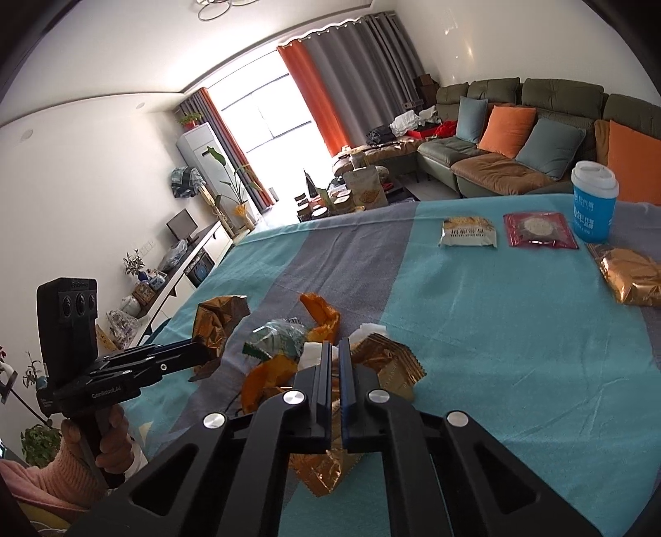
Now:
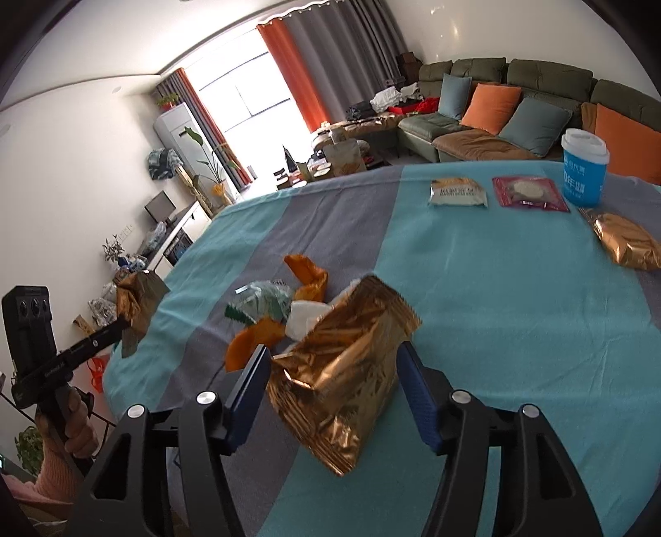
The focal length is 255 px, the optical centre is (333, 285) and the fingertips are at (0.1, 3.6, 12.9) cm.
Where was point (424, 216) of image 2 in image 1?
[435, 257]
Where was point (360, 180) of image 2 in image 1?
[376, 217]
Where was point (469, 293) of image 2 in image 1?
[471, 338]
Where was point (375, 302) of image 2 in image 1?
[383, 352]
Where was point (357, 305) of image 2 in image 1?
[366, 353]
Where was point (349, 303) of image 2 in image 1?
[358, 352]
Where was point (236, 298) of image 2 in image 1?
[253, 336]
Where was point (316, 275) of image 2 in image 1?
[329, 315]
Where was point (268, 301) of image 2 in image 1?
[283, 339]
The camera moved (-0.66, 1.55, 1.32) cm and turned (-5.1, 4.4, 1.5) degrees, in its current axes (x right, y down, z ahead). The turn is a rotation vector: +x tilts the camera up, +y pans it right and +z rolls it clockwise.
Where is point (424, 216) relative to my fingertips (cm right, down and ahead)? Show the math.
Same point in image 1: (435, 257)
Lens distortion: too large to triangulate
Depth by eye ≈ 23.6 cm
Right of the camera ≈ 9.1 cm
Down from the camera ≈ -7.0 cm
From the fingertips = (right, down, depth) - fingertips = (9.1, -7.0, 23.6) - (0.1, 3.6, 12.9) = (9.0, -10.6, 10.7) cm
Between the fingers? no
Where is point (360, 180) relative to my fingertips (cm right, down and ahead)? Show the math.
Same point in image 1: (376, 217)
Lens distortion: too large to triangulate
Depth by eye ≈ 31.8 cm
Right of the camera ≈ 3.7 cm
Down from the camera ≈ -14.0 cm
From the fingertips = (right, down, depth) - fingertips = (3.7, -14.0, 31.8) - (0.1, 3.6, 12.9) = (3.6, -17.6, 18.9) cm
Between the fingers? no
